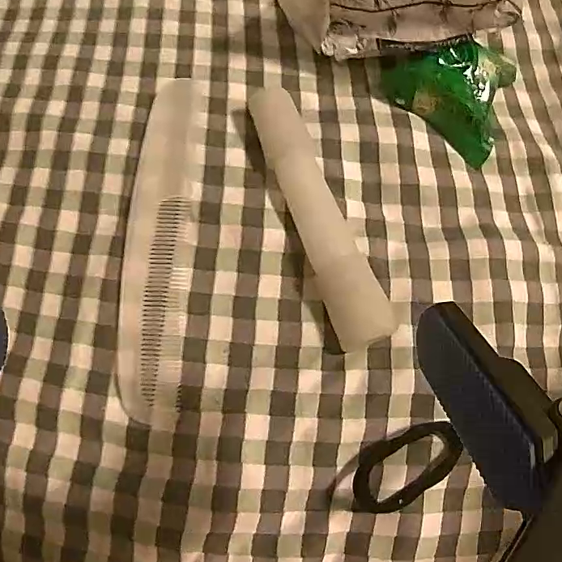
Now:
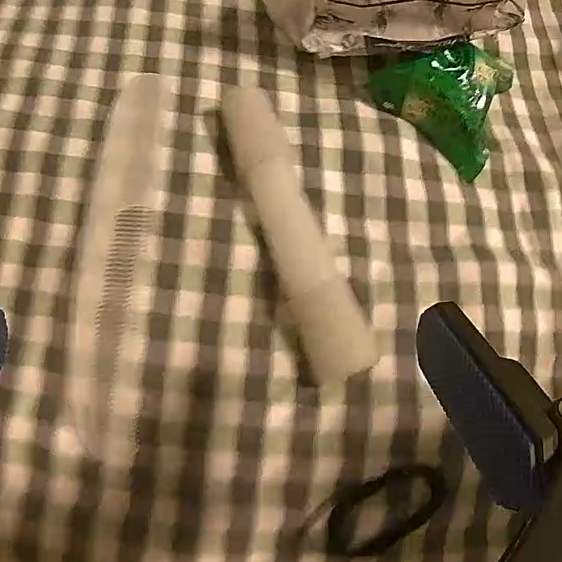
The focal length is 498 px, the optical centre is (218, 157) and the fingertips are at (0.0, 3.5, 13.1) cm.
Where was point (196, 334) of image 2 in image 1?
[233, 309]
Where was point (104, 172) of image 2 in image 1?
[144, 167]
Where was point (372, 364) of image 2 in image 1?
[392, 333]
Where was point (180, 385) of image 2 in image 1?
[220, 355]
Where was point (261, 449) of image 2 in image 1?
[293, 412]
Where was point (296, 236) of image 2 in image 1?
[319, 220]
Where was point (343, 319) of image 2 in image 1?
[364, 293]
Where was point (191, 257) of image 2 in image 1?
[226, 241]
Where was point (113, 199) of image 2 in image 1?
[154, 192]
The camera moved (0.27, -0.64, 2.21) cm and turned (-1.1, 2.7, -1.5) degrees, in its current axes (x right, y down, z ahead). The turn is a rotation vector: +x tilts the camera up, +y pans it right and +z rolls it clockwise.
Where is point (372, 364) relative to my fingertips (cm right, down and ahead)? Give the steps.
Same point in image 1: (392, 333)
Lens distortion: too large to triangulate
Depth ≈ 15.9 cm
Right of the camera ≈ 5.4 cm
Down from the camera ≈ 7.3 cm
From the fingertips = (right, down, depth) - fingertips = (5.4, 7.3, 15.9) - (0.0, 3.5, 13.1) = (5.4, 3.8, 2.8) cm
If I closed now, would that point be between the fingertips? no
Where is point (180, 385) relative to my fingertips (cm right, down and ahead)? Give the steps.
Same point in image 1: (220, 355)
Lens distortion: too large to triangulate
Depth ≈ 15.8 cm
Right of the camera ≈ -1.3 cm
Down from the camera ≈ 7.8 cm
From the fingertips = (right, down, depth) - fingertips = (-1.3, 7.8, 15.8) - (0.0, 3.5, 13.1) = (-1.3, 4.3, 2.7) cm
If I closed now, would that point be between the fingertips? no
